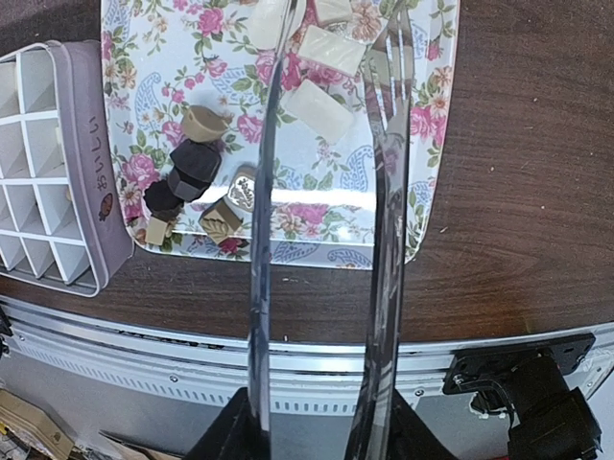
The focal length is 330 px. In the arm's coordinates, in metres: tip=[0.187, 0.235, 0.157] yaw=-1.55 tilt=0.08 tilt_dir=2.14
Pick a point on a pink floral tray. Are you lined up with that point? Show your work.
Pink floral tray: pixel (174, 53)
Where the gripper would land: (328, 215)
Error right in the picture ≈ -0.094 m
Error up in the picture ≈ 0.114 m
Picture right, in the arm's axes = (cos(yaw), sin(yaw)) = (cos(-1.55), sin(-1.55)) = (0.021, -1.000)
Picture up, in the arm's axes = (-sin(yaw), cos(yaw)) = (1.000, 0.021)
Move = error right × picture right + error up × picture up = -0.094 × (0.021, -1.000) + 0.114 × (1.000, 0.021) = (0.112, 0.096) m
New position = tip + move = (0.187, 0.235) + (0.112, 0.096) = (0.299, 0.331) m
Length of the move = √(0.112² + 0.096²) = 0.148 m
Lined up (within 0.02 m)? 0.148 ≥ 0.02, so no
